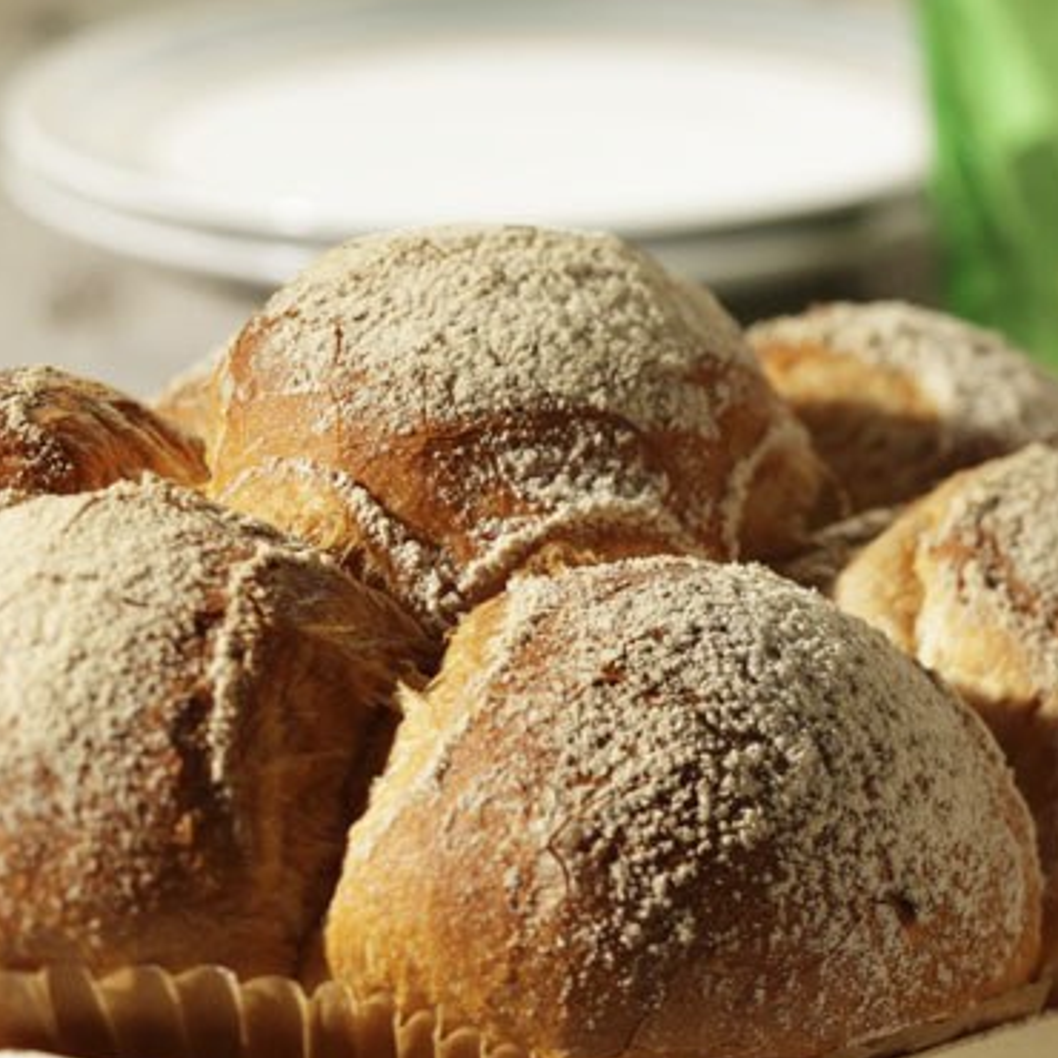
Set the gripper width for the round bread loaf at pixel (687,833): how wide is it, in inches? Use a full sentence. From the image, the width of the round bread loaf at pixel (687,833) is estimated at 3.1 in.
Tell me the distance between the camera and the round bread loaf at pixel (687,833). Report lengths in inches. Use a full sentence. Relative to the camera, the round bread loaf at pixel (687,833) sits at a depth of 18.8 in.
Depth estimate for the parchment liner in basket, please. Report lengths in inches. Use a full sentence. The parchment liner in basket appears at a camera distance of 19.1 in.
